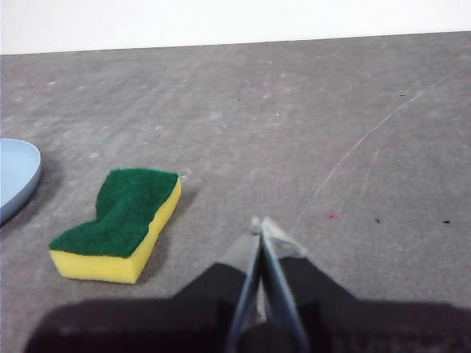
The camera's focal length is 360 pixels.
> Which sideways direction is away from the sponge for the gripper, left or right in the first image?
Right
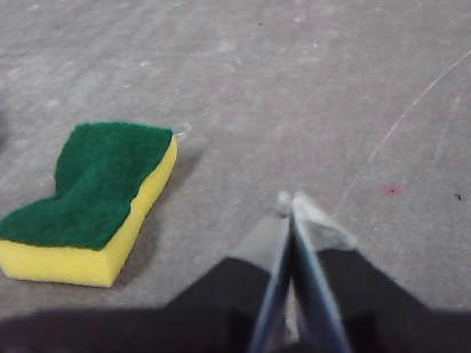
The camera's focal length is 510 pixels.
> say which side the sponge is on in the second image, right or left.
Left
